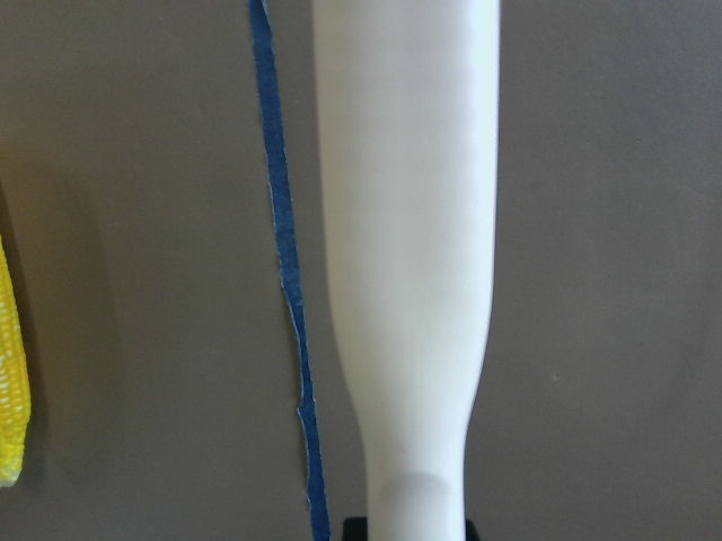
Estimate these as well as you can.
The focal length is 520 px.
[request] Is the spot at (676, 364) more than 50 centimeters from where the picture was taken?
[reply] nope
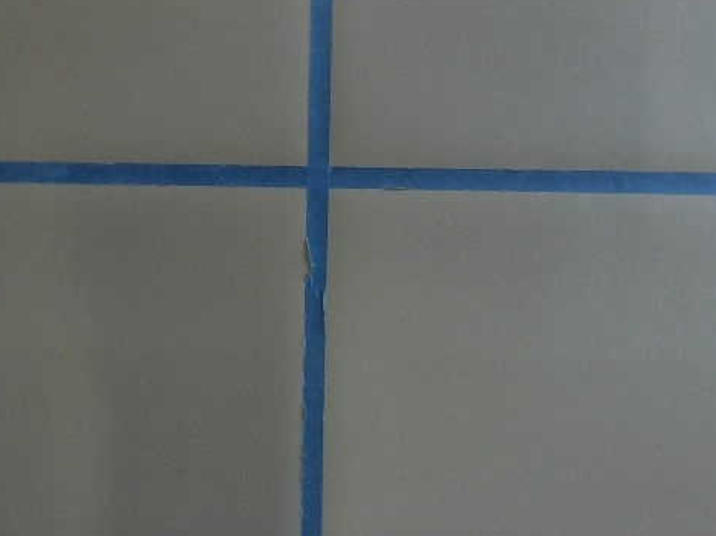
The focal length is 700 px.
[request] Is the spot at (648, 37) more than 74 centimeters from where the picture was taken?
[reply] nope
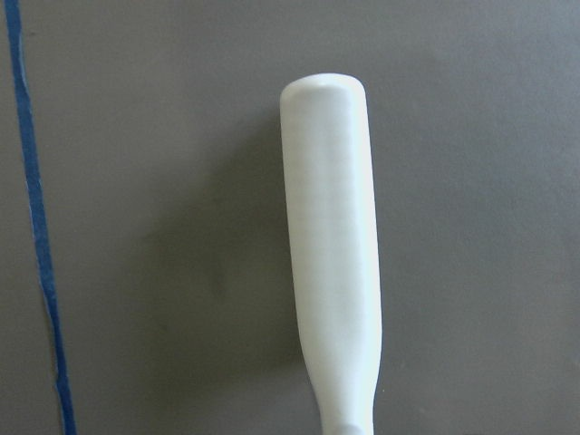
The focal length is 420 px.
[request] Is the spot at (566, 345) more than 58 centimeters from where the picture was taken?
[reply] nope
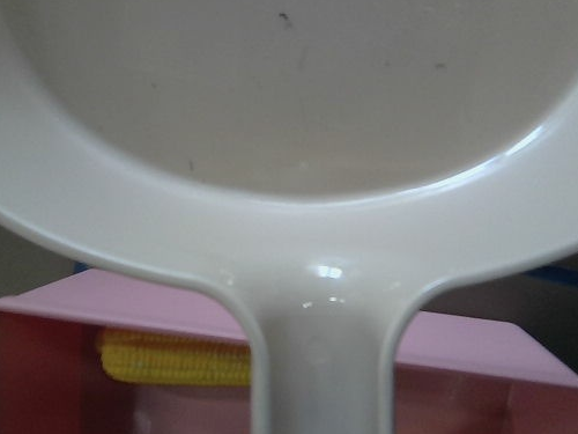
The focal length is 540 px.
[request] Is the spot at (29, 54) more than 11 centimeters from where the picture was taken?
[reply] yep
